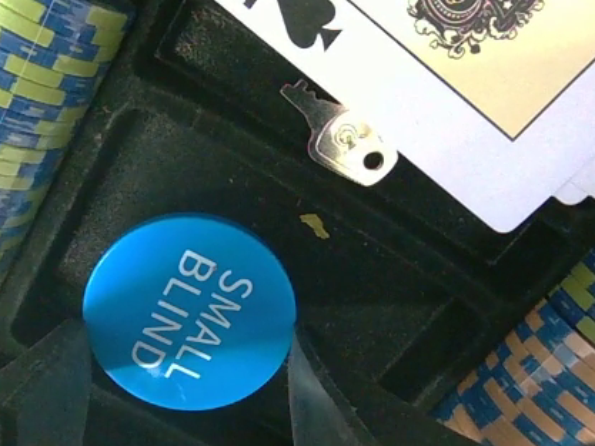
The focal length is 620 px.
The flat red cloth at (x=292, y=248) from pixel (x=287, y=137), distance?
There isn't a flat red cloth in this view.
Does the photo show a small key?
yep
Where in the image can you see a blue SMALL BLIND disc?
(x=189, y=289)
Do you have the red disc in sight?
nope
